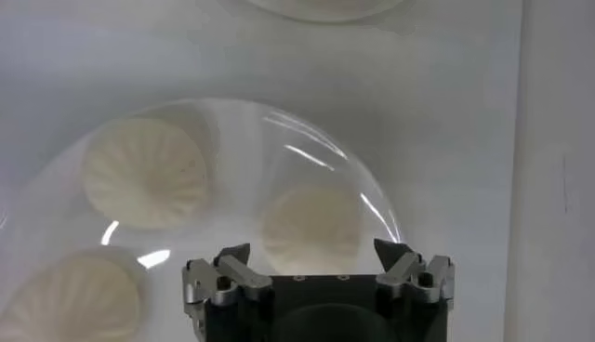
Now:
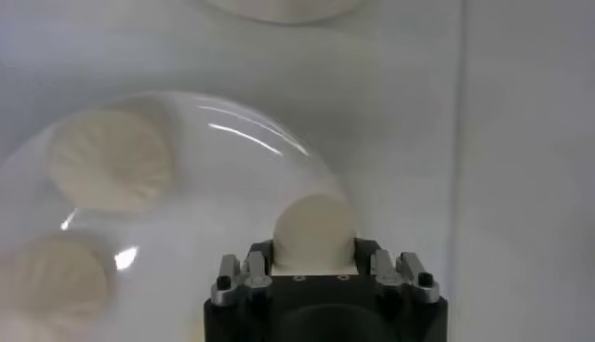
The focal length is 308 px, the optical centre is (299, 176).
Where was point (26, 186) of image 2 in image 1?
[60, 201]
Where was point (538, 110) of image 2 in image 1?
out of view
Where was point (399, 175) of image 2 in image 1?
[450, 184]
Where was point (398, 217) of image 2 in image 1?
[449, 230]
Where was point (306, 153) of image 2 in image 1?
[351, 163]
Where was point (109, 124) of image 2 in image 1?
[143, 135]
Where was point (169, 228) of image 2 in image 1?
[205, 244]
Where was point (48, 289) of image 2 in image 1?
[82, 308]
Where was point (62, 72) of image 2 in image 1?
[96, 80]
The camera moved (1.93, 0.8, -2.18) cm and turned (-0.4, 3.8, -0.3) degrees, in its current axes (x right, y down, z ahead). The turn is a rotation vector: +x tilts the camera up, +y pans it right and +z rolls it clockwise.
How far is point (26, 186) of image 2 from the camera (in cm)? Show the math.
Match in image 1: (60, 201)
Lens distortion: small
Corrected for the turn = (60, 201) rotated by (0.4, -3.8, 0.3) degrees = (25, 199)
Disparity in y = 199 - 186 = 13 px
Pixels from centre = 199 - 176 = 23 px
Depth = (focal length * move down - pixels from centre * move ahead) / disparity = (308 * 0.8 - 23 * (-2.18)) / 13 = (246.4 - (-50.14)) / 13 = 296.54 / 13 = 22.8 cm
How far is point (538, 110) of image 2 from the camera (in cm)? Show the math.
Match in image 1: out of view, so can't triangulate
Depth ≈ 36.4 cm
